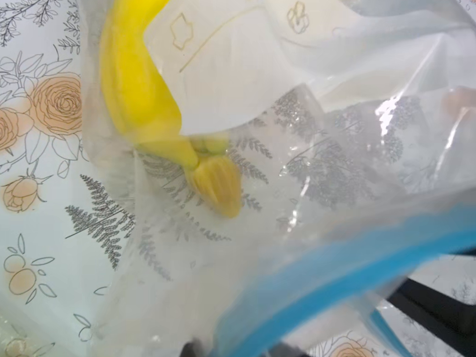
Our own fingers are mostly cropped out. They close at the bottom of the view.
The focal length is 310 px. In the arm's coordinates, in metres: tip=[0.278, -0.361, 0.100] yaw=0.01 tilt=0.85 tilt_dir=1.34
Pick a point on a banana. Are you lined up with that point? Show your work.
Banana: at (140, 50)
Where the gripper would land if lowered vertically: (165, 331)
Offset right in the image: about -0.026 m
Offset up in the image: about 0.116 m
Image right, in the arm's axes = (cos(yaw), sin(yaw)) = (cos(0.01), sin(0.01)) = (1.000, 0.010)
Image up, in the arm's axes = (-sin(yaw), cos(yaw)) = (-0.010, 1.000)
Move = offset right * image right + offset up * image up = -0.026 * (1.000, 0.010) + 0.116 * (-0.010, 1.000) = (-0.027, 0.116) m
Goal = tip + move = (0.278, -0.361) + (-0.027, 0.116) = (0.251, -0.245) m
Length of the move = sqrt((-0.027)^2 + 0.116^2) = 0.119 m
Lined up (within 0.02 m)? 0.119 >= 0.02, so no
